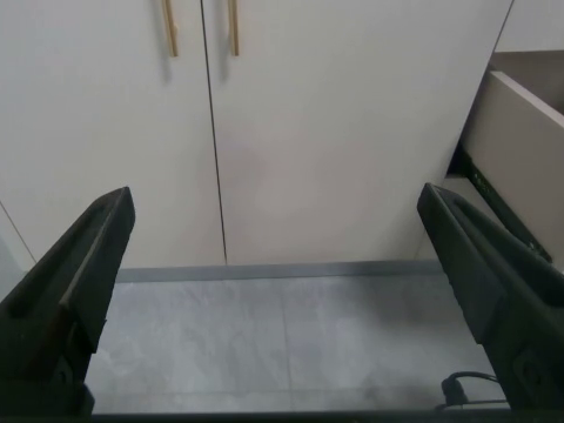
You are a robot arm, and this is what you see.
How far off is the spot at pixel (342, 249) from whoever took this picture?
The spot at pixel (342, 249) sits about 0.834 meters away.

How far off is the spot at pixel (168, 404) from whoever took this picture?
The spot at pixel (168, 404) sits about 0.718 meters away.

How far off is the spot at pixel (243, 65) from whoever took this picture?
The spot at pixel (243, 65) sits about 0.532 meters away.

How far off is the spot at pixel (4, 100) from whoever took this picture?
The spot at pixel (4, 100) sits about 0.520 meters away.

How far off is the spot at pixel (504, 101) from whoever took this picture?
The spot at pixel (504, 101) sits about 0.574 meters away.

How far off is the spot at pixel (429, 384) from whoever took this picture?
The spot at pixel (429, 384) sits about 0.785 meters away.

